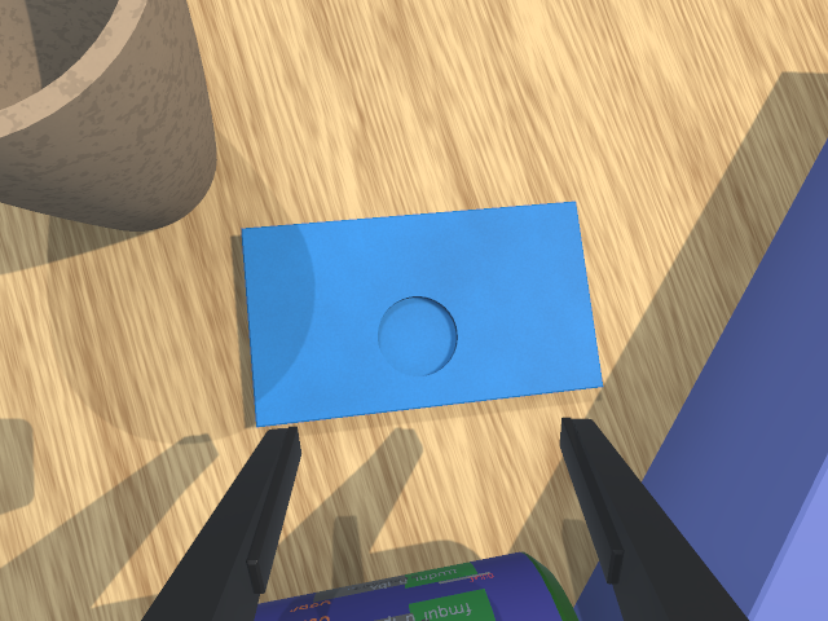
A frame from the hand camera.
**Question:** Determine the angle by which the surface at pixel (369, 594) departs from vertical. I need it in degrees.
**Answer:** 4

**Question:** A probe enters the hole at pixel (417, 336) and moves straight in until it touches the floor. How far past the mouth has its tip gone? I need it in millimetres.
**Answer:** 3

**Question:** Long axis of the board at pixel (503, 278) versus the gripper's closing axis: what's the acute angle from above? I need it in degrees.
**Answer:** 4

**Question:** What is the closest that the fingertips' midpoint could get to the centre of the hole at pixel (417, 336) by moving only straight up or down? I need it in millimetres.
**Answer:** 27

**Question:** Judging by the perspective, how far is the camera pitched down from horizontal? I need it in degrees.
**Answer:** 81

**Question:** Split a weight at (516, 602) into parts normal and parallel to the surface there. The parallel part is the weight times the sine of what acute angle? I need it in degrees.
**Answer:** 64

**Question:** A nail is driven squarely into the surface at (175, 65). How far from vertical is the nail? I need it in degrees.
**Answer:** 85

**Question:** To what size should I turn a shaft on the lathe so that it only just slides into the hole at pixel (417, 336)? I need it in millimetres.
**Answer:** 26

